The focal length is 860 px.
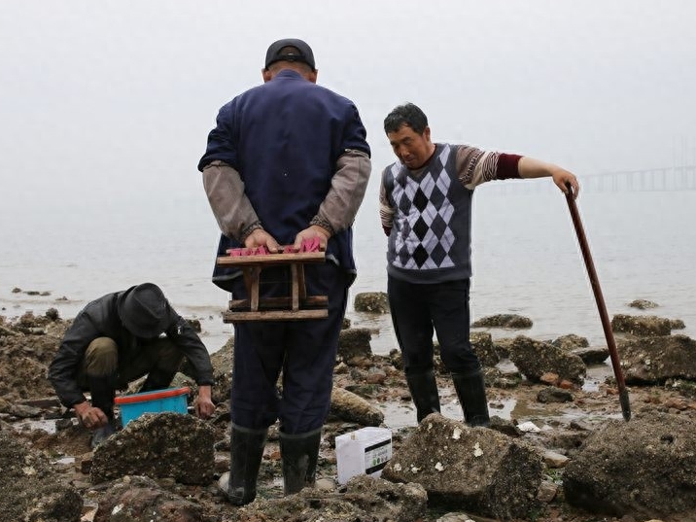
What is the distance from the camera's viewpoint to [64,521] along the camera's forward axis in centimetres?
366

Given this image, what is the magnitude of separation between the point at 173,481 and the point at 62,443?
1.32 metres

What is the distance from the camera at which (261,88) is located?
12.2 ft

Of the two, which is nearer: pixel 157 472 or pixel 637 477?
pixel 637 477

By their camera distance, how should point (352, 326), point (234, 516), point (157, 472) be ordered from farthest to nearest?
point (352, 326)
point (157, 472)
point (234, 516)

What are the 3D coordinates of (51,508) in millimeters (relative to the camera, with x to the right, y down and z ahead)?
(-1206, 1009, 3613)

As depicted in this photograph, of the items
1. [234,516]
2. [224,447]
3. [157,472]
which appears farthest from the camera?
[224,447]

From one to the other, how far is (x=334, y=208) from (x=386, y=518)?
48.9 inches

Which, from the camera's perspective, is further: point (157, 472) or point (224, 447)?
point (224, 447)

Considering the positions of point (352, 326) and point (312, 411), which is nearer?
point (312, 411)

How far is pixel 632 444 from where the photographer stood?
372cm

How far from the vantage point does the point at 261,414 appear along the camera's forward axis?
3.84 metres

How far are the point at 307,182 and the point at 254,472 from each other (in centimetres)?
135

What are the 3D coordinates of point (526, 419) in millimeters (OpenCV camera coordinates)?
(1259, 1119, 6034)

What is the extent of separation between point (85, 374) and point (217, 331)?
6981 mm

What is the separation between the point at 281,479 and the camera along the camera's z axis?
4475 mm

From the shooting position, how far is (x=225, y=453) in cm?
504

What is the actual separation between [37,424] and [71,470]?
4.60 ft

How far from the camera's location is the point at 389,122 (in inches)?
185

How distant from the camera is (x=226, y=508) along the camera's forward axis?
3980 millimetres

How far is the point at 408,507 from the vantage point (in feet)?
10.8

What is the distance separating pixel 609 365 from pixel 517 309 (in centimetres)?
606

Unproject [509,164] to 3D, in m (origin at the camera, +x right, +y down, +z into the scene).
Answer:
(0.88, -0.52, 4.65)
